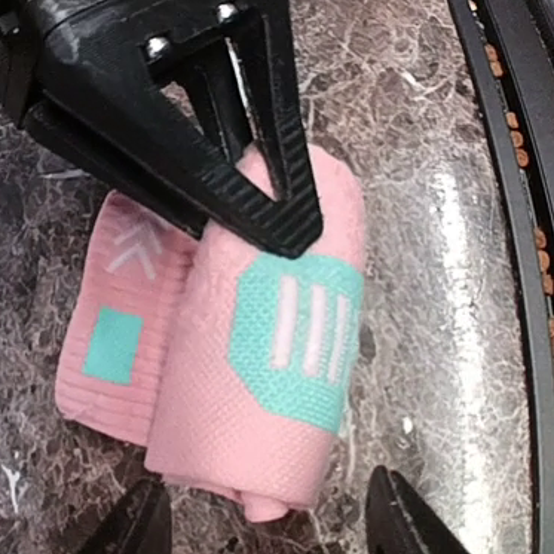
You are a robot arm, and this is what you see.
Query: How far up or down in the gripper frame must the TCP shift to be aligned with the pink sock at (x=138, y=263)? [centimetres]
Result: up: 1.0 cm
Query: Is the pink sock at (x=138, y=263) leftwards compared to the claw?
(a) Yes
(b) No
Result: (a) Yes
